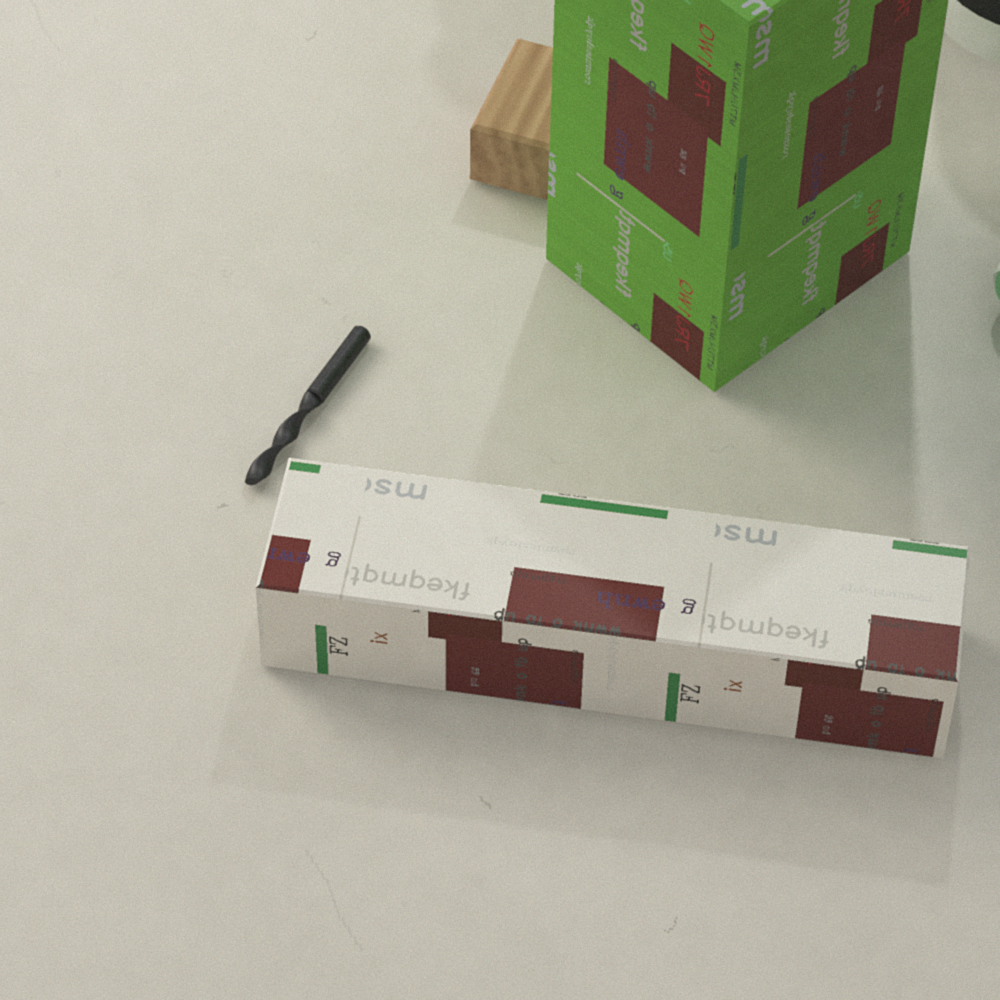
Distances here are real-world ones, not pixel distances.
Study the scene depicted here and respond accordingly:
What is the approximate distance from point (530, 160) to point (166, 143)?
0.107 metres

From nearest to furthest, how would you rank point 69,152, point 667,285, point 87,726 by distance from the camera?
point 87,726
point 667,285
point 69,152

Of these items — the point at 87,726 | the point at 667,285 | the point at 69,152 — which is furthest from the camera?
the point at 69,152

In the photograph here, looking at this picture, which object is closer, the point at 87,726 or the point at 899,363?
the point at 87,726

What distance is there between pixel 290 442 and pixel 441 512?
0.070 m

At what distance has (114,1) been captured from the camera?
1008 millimetres

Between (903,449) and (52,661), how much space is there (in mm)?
232

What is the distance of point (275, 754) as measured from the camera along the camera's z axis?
0.839m

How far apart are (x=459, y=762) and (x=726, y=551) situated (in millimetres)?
84

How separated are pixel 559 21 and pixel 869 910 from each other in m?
0.241

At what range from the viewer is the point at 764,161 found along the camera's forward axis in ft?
2.806

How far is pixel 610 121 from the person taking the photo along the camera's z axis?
0.879m

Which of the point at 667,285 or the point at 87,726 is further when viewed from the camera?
the point at 667,285

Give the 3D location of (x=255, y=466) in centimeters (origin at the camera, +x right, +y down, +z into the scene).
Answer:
(-6.4, -0.9, 89.1)

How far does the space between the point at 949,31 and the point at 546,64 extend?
127 millimetres

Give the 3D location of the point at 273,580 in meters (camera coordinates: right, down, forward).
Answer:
(-0.056, 0.020, 0.830)

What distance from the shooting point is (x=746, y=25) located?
2.657 ft

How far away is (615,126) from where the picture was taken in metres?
0.879

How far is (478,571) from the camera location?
83.3cm

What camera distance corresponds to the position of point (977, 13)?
0.987 meters

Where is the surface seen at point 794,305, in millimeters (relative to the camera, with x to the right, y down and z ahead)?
(80, -53, 917)

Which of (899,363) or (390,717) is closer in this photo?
(390,717)

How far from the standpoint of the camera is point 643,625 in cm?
82.3
